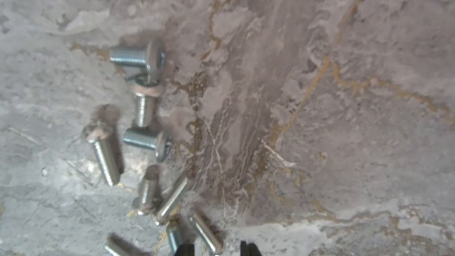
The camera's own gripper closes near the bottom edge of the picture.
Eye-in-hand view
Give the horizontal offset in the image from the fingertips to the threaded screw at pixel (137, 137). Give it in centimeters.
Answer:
Left: 3.0 cm
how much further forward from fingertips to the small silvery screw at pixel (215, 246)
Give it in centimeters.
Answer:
1.2 cm
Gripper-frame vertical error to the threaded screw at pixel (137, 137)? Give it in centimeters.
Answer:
Up: 4.2 cm
